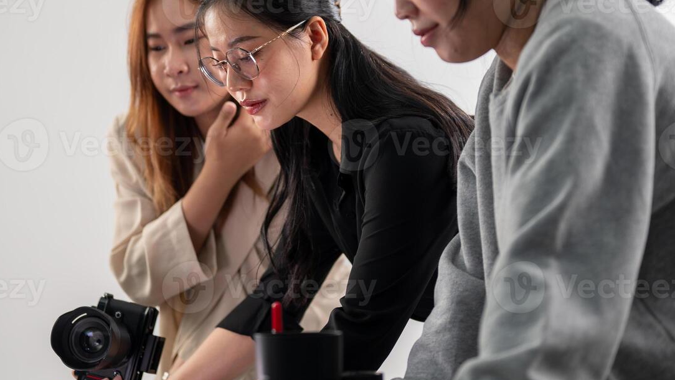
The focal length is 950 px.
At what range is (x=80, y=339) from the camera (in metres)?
1.42

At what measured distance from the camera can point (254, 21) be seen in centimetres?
150

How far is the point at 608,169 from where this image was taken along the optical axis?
0.70 m

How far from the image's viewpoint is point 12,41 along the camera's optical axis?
265 cm

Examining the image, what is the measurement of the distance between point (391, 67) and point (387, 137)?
0.23 m

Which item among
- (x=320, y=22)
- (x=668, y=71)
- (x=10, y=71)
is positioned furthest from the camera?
(x=10, y=71)

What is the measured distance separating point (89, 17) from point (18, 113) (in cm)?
34

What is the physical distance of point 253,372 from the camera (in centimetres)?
193

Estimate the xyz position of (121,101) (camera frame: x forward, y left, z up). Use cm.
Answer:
(276, 63, 26)

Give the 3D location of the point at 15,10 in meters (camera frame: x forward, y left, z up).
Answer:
(2.65, 0.91, 0.51)

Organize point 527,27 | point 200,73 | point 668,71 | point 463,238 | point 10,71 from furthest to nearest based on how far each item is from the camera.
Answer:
1. point 10,71
2. point 200,73
3. point 463,238
4. point 527,27
5. point 668,71

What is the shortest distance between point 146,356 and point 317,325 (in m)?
0.71

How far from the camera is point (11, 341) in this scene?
2.62 metres

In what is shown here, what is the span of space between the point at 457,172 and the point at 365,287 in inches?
8.4

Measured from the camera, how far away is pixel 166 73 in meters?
2.13

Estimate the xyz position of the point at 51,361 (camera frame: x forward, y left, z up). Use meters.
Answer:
(2.65, 0.80, -0.48)

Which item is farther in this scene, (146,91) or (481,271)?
(146,91)

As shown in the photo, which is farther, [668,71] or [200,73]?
[200,73]

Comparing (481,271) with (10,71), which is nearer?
(481,271)

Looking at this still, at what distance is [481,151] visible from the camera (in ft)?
3.29

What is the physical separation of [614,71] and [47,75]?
222 centimetres

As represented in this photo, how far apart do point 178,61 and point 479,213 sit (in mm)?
1268

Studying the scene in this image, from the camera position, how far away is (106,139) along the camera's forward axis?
2.67m
